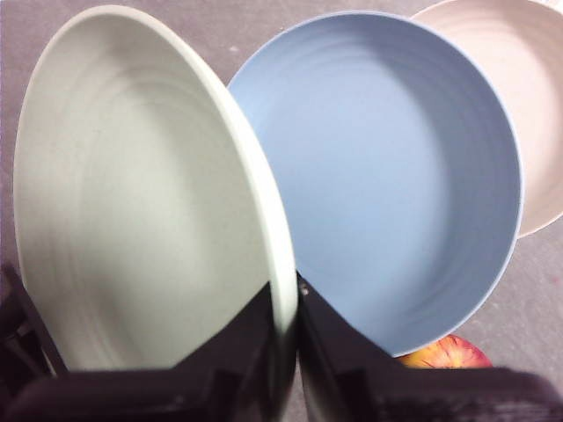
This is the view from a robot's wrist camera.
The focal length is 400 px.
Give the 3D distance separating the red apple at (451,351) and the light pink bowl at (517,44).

25.4 centimetres or so.

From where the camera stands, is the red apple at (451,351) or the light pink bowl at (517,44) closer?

The closer one is the red apple.

